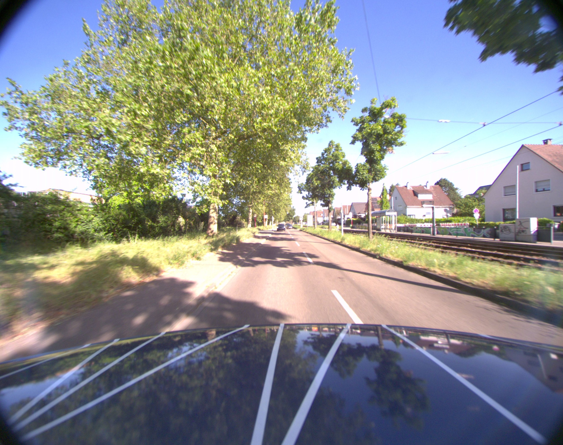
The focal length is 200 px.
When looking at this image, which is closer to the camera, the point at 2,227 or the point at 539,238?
the point at 2,227

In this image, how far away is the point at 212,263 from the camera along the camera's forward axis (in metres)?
8.29

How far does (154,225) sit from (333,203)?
17322 millimetres

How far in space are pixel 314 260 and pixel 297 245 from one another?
616 cm

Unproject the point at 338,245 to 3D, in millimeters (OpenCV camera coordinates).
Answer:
(3919, 1438, 13806)

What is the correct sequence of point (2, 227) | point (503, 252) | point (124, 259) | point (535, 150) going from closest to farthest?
point (124, 259) < point (2, 227) < point (503, 252) < point (535, 150)

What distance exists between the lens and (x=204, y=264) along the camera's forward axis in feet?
25.6

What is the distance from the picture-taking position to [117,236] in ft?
43.5

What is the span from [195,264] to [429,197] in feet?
193

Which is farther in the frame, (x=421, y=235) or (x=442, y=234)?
(x=421, y=235)

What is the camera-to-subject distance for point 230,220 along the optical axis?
168ft

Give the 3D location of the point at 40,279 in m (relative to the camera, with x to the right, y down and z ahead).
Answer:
(-5.71, 1.28, 4.65)

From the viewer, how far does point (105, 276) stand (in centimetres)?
445

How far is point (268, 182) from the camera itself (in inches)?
769

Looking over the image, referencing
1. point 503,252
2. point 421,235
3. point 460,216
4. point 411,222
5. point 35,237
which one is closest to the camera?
point 35,237

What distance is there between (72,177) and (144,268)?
29.5 ft

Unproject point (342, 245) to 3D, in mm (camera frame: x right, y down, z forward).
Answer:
(4047, 1409, 13407)

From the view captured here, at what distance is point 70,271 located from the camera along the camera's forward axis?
5.21 m

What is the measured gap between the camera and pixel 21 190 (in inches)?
328

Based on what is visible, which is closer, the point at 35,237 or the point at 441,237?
the point at 35,237

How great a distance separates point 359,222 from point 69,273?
6716 centimetres

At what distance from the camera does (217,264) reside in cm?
787

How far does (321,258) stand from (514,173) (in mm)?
34380
